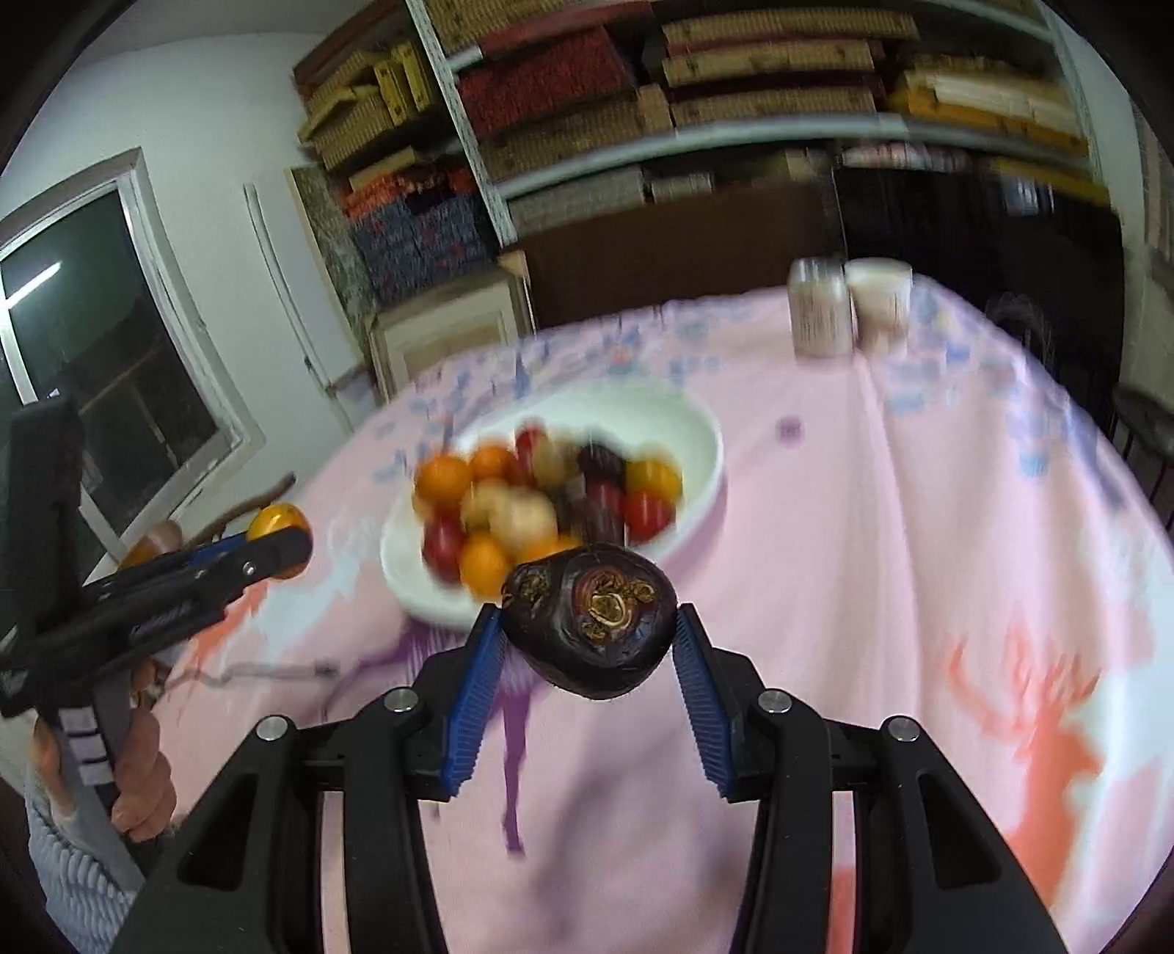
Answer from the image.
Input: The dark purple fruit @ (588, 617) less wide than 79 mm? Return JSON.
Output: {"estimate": true}
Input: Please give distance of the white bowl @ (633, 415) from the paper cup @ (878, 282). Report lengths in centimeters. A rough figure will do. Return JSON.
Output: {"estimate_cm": 27}
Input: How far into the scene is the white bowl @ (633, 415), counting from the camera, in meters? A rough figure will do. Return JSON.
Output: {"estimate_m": 0.37}
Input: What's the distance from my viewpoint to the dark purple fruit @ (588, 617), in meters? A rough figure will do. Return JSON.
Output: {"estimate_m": 0.11}
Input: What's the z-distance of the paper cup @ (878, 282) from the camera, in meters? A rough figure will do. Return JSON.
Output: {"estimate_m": 0.32}
